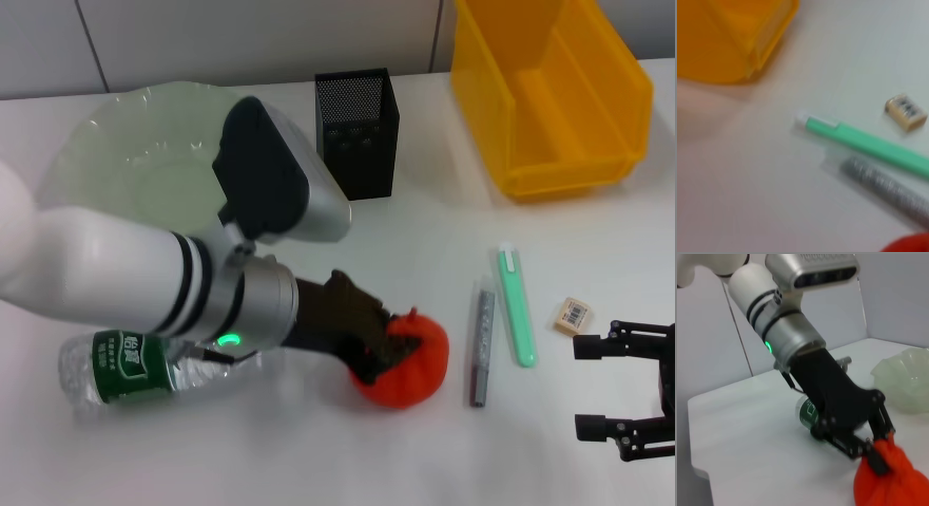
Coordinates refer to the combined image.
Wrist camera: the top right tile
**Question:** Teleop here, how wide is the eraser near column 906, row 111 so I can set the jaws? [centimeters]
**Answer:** The eraser near column 906, row 111: about 2.3 centimeters.

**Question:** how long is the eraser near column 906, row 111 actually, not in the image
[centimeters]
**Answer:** Somewhere around 3.5 centimeters.

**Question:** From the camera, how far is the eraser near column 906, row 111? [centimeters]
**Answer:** About 33.0 centimeters from the camera.

